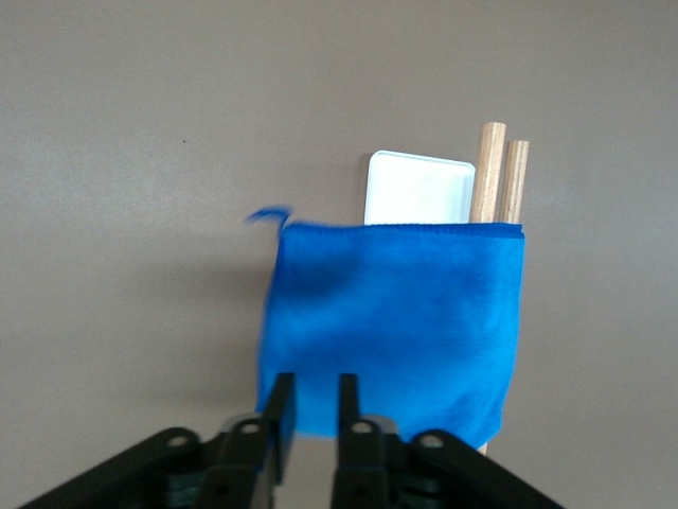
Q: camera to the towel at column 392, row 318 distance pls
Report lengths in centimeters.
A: approx. 17.3 centimeters
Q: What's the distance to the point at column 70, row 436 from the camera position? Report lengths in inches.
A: approx. 12.7 inches
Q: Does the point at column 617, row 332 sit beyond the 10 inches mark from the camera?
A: yep
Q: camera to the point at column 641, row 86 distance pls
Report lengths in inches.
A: approx. 17.8 inches
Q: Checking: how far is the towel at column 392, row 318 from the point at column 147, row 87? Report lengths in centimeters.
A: approx. 28.0 centimeters
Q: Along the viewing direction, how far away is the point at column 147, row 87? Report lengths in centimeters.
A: approx. 32.1 centimeters
